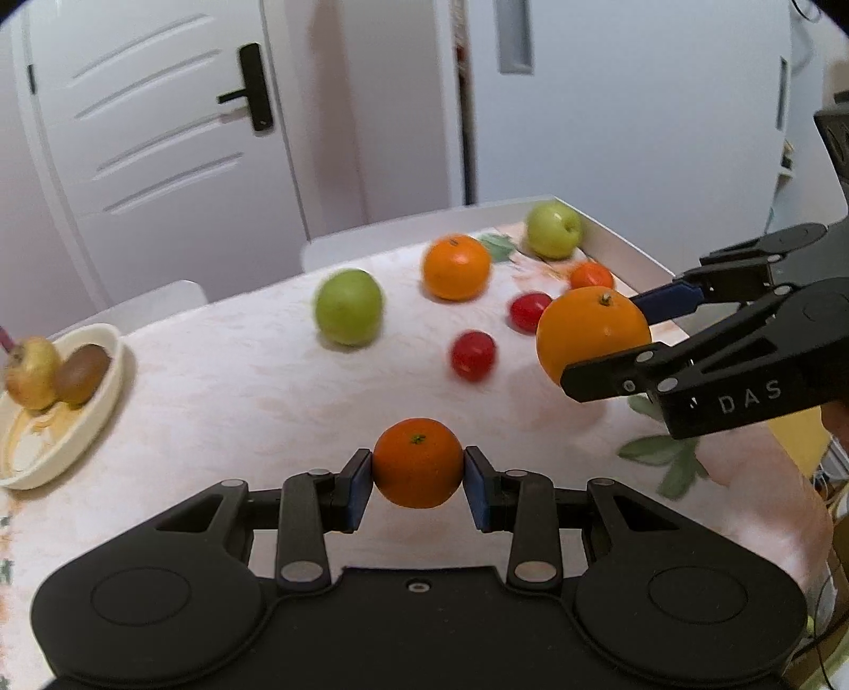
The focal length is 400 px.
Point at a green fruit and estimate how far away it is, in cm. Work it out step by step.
Position in the image: (349, 300)
Opposite edges: (348, 269), (348, 345)
Apparent size = 345 - 269 = 76 px
Physical size ≈ 5.3 cm
Depth = focal length × physical size / apparent size = 400 × 5.3 / 76 = 27.9 cm
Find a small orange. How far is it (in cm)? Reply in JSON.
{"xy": [417, 458], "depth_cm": 13.1}
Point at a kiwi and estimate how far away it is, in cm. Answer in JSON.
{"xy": [89, 358], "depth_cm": 25.6}
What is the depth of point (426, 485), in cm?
13.0
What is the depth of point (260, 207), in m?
1.073
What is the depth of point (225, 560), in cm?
6.0
